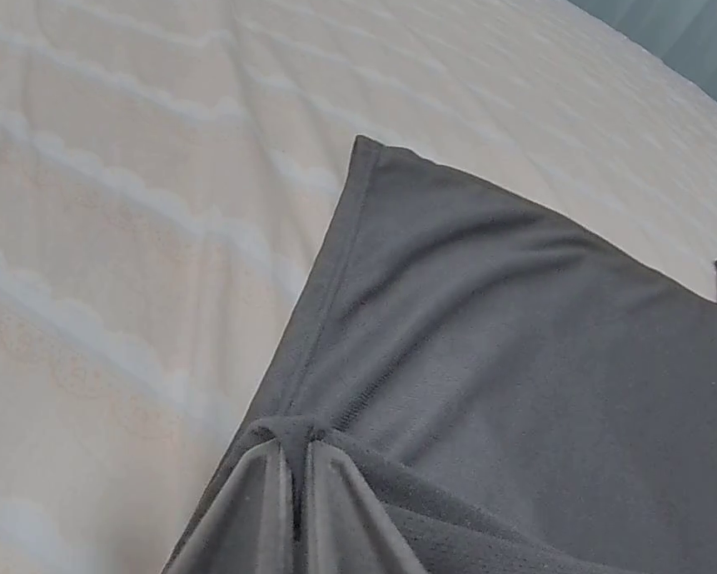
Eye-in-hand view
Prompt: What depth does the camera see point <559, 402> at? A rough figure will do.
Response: 23 cm

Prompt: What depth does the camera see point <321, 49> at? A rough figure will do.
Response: 34 cm

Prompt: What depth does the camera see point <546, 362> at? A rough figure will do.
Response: 24 cm

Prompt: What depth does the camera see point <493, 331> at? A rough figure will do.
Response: 24 cm

